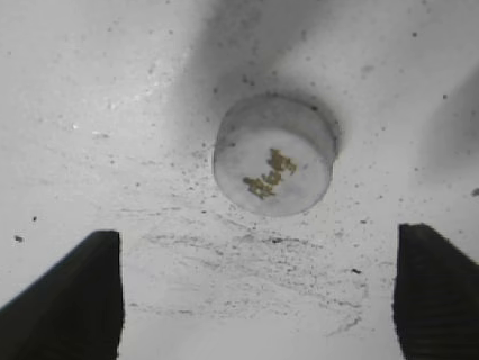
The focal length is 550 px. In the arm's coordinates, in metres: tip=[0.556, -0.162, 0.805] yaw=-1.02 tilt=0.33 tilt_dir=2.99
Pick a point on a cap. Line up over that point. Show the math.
Cap: at (274, 156)
Where the gripper would land: (276, 209)
Offset right in the image ≈ -0.001 m
Offset up in the image ≈ 0.016 m
Image right, in the arm's axes = (cos(yaw), sin(yaw)) = (cos(-1.02), sin(-1.02)) = (0.523, -0.852)
Image up, in the arm's axes = (-sin(yaw), cos(yaw)) = (0.852, 0.523)
Move = offset right × image right + offset up × image up = -0.001 × (0.523, -0.852) + 0.016 × (0.852, 0.523) = (0.013, 0.009) m
Goal = tip + move = (0.556, -0.162) + (0.013, 0.009) = (0.569, -0.153) m
Distance to move = √(0.013² + 0.009²) = 0.016 m
Already lined up (within 0.02 m)? 0.016 < 0.02, so yes
